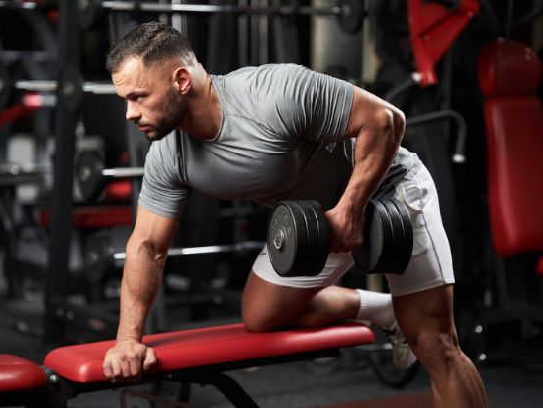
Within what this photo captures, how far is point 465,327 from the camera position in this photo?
351cm

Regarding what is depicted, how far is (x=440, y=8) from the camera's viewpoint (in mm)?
3277

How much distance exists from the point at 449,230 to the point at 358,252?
4.08 ft

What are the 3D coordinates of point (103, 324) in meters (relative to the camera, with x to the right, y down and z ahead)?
(-0.65, 0.46, 3.43)

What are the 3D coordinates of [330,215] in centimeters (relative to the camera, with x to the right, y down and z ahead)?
(13, 2, 196)

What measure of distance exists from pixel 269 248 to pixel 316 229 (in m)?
0.15

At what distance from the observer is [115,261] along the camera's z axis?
3.44 meters

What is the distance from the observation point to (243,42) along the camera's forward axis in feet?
14.8

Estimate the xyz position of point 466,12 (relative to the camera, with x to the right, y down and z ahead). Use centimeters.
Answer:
(70, -68, 320)

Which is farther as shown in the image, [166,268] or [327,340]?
[166,268]

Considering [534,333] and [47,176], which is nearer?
[534,333]

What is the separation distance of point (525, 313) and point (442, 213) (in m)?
0.47

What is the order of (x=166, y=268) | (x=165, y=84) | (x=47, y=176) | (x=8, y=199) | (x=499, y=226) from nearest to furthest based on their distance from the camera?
1. (x=165, y=84)
2. (x=499, y=226)
3. (x=166, y=268)
4. (x=8, y=199)
5. (x=47, y=176)

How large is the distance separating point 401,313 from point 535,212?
1296 mm

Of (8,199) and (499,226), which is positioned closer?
(499,226)

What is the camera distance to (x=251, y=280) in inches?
93.5

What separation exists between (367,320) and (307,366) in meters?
0.96

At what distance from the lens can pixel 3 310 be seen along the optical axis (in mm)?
4570

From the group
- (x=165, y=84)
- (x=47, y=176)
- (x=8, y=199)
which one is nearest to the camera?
(x=165, y=84)

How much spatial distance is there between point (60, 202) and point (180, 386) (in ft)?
4.03

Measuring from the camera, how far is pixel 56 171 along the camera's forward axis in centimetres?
369

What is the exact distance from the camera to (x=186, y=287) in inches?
193

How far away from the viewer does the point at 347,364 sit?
338 cm
